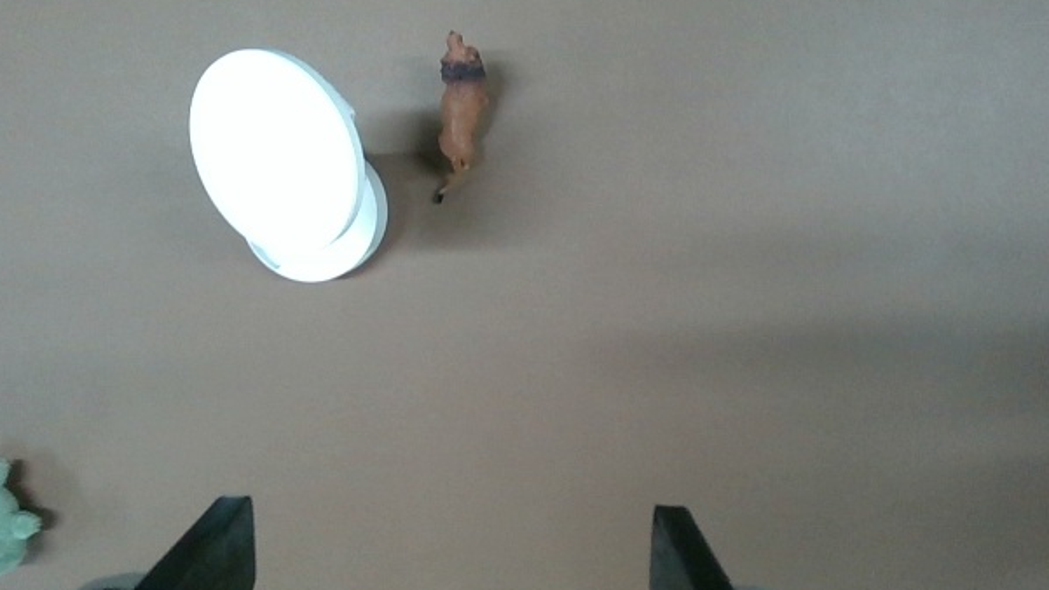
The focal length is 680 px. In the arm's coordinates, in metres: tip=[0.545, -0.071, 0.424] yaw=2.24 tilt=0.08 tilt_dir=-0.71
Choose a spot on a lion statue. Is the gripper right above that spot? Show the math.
Lion statue: pixel (463, 119)
Spot straight below the gripper: (522, 308)
Gap right in the image ≈ -0.040 m
Gap up in the image ≈ 0.154 m
Image right, in the arm's axes = (cos(yaw), sin(yaw)) = (cos(2.24), sin(2.24)) = (-0.620, 0.784)
Image up, in the arm's axes = (-sin(yaw), cos(yaw)) = (-0.784, -0.620)
Move = gap right · image right + gap up · image up = -0.040 · (-0.620, 0.784) + 0.154 · (-0.784, -0.620) = (-0.096, -0.127) m
New position = tip + move = (0.545, -0.071) + (-0.096, -0.127) = (0.449, -0.198) m
Length of the move = √((-0.096)² + (-0.127)²) = 0.159 m
Lined up (within 0.02 m)? 0.159 ≥ 0.02, so no
